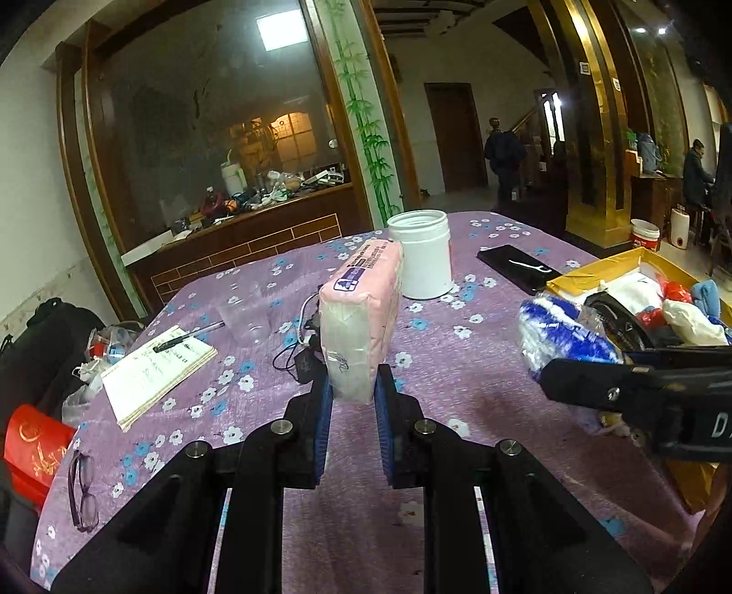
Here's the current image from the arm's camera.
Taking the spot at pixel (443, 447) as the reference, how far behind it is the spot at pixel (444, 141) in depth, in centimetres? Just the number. 407.5
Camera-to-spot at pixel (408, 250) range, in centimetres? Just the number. 34.9
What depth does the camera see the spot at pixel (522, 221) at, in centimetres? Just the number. 247.7
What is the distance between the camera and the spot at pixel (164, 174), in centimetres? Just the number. 112.9
